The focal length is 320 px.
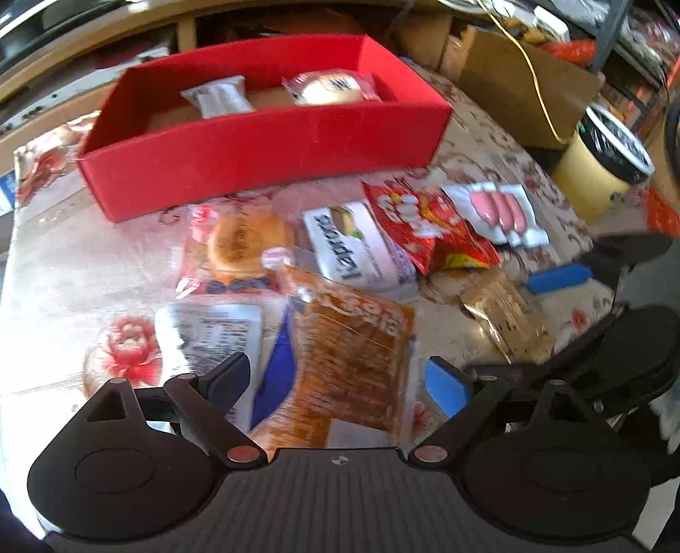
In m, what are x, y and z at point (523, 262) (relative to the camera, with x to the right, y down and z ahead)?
(0.155, -0.021, 0.235)

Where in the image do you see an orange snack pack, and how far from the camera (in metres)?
(344, 354), 0.149 metres

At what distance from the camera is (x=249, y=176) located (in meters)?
0.220

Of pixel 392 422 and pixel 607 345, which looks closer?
pixel 607 345

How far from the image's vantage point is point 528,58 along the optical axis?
374mm

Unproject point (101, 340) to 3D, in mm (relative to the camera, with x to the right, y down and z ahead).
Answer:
(-152, 34, 160)

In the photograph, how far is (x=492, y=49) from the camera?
1.173ft

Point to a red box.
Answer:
(263, 153)

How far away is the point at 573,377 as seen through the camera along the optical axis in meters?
0.107

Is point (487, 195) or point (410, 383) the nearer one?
point (410, 383)

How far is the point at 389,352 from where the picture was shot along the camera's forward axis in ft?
0.525

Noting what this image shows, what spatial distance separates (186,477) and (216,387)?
53 millimetres

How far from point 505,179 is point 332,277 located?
0.227 meters

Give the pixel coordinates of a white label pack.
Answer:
[207,335]

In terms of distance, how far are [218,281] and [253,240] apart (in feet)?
0.105

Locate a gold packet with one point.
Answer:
[501,311]

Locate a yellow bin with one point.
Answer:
(604, 169)

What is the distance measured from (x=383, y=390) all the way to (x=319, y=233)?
0.343 ft

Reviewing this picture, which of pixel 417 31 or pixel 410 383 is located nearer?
pixel 410 383

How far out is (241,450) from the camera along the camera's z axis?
2.41 inches

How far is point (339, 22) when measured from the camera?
38.1 centimetres

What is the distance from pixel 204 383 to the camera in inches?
3.78

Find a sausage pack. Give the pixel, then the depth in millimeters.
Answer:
[497,212], 237 millimeters
